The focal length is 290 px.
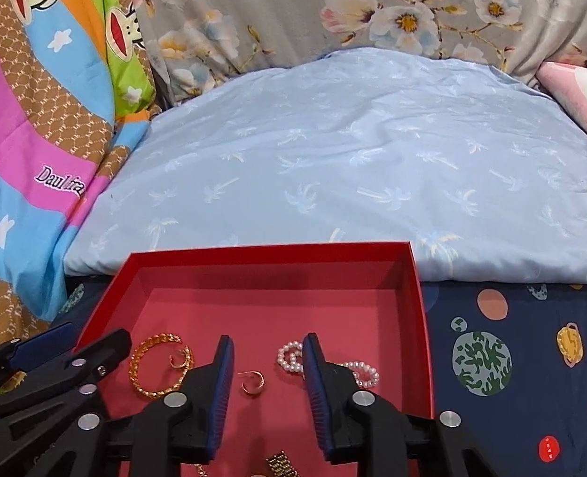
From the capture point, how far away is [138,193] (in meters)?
0.359

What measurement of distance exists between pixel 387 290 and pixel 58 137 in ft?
1.932

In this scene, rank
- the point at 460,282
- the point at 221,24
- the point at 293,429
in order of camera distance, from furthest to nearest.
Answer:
the point at 221,24, the point at 460,282, the point at 293,429

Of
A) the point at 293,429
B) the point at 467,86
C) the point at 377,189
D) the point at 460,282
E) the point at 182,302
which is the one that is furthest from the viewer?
the point at 467,86

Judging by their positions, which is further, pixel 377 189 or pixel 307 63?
pixel 307 63

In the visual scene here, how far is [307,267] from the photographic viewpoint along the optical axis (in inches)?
8.65

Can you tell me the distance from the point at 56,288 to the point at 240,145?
1.074 feet

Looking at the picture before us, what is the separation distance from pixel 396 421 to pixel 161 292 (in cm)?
25.0

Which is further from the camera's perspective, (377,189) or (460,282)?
(377,189)

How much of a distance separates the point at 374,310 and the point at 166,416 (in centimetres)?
17.6

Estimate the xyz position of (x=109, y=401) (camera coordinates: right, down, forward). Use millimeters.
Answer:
(-149, 129, 174)

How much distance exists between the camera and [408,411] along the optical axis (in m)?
0.139

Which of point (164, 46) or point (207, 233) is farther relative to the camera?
point (164, 46)

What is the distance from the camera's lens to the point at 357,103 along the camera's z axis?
0.508m

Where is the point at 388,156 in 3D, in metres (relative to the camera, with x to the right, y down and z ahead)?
(0.113, -0.099, 0.324)

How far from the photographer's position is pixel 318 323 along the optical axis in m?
0.210

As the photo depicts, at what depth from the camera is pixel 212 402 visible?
0.074 m

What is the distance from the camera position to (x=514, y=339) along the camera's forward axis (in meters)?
0.165

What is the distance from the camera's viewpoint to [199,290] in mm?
254

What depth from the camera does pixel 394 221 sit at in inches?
9.25

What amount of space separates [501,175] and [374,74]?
0.548 meters

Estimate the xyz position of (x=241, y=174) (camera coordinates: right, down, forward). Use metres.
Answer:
(-0.062, -0.079, 0.344)

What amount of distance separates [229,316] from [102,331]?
111 millimetres
